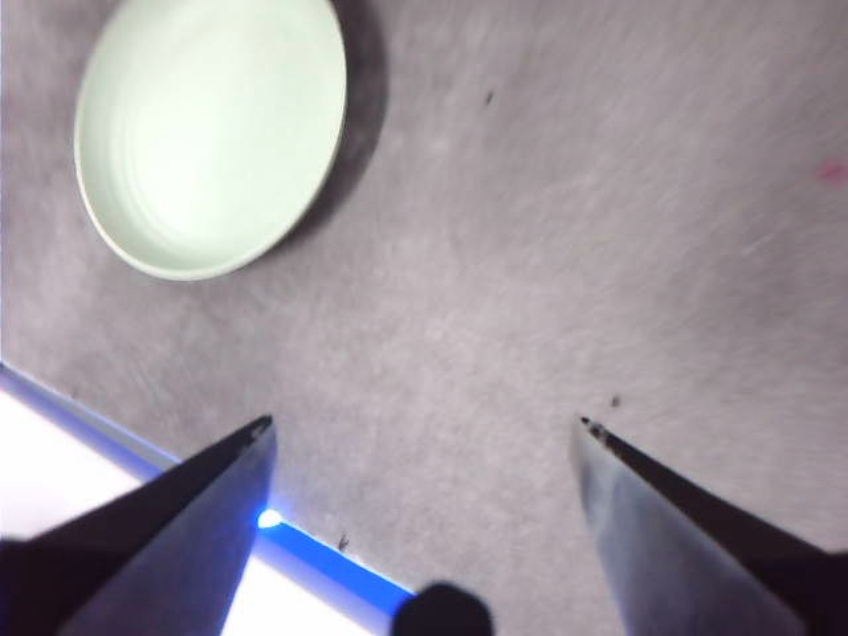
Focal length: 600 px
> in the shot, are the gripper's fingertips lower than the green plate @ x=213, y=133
yes
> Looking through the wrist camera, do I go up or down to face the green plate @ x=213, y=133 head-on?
up
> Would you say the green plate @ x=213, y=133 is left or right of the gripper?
left
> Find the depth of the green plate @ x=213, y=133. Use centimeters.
37.0 centimeters
